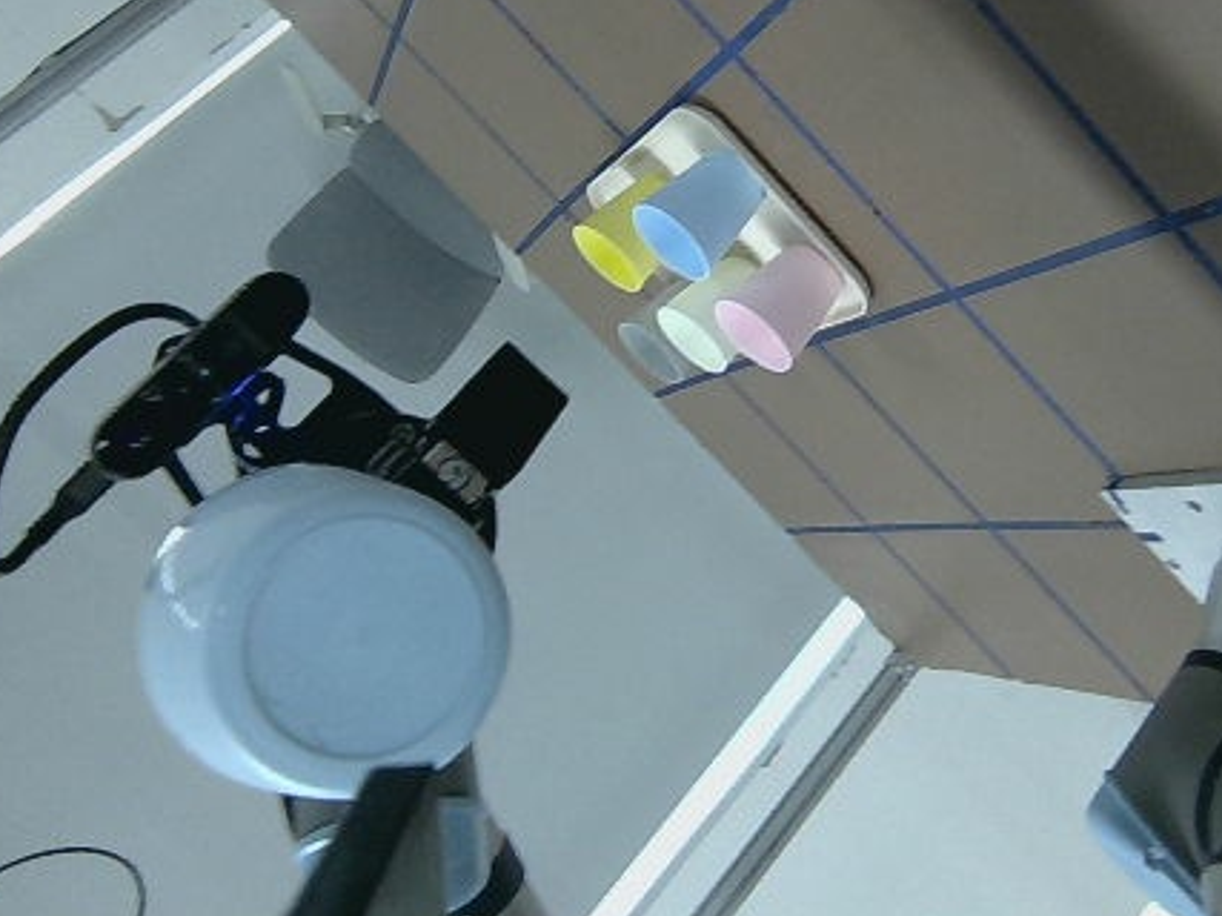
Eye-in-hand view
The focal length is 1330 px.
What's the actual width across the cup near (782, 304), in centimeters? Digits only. 6.5
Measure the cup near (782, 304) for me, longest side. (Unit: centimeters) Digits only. 9.7
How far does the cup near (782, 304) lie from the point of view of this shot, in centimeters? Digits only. 102.8
